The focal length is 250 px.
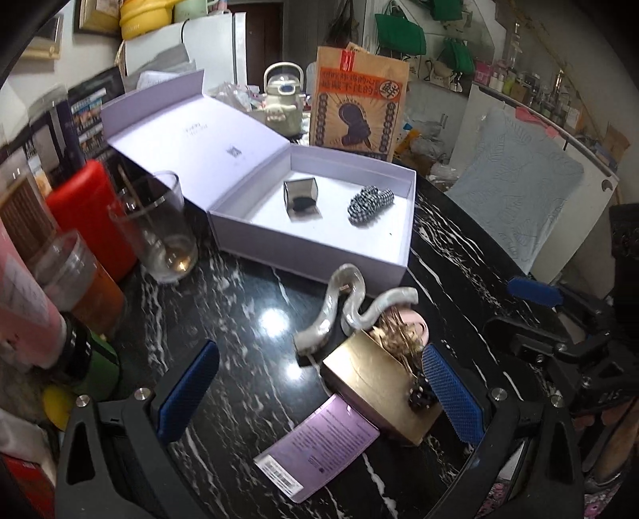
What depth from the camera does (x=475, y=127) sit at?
1.217 m

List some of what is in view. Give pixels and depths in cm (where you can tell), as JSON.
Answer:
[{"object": "checked hair clip", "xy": [370, 202], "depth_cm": 32.6}, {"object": "brown paper bag", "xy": [358, 100], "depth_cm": 32.8}, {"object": "gold case", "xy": [376, 379], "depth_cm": 16.7}, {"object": "red canister", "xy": [90, 216]}, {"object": "open lilac box", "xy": [316, 256], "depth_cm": 24.6}, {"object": "drinking glass", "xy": [154, 228]}]

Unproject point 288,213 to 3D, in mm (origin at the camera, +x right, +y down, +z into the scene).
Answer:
(-43, -81, 343)

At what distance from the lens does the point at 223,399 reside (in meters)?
0.184

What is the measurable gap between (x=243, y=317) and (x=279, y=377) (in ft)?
0.241

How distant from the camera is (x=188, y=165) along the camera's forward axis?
0.265 metres

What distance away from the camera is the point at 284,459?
5.63 inches

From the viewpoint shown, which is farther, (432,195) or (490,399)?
(432,195)

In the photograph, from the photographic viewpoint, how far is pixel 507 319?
0.332 ft

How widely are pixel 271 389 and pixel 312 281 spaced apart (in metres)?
0.126

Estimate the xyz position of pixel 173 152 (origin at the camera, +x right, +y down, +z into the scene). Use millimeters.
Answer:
(-196, -160, 262)

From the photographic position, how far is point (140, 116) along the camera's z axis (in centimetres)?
24.8

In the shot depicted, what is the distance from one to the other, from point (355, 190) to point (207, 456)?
411 mm

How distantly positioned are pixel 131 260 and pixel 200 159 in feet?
0.545

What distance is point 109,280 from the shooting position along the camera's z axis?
0.203m

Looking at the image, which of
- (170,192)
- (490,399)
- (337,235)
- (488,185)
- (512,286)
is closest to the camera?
(490,399)

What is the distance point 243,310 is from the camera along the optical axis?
24.5 centimetres

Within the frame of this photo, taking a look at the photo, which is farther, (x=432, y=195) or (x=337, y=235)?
(x=432, y=195)
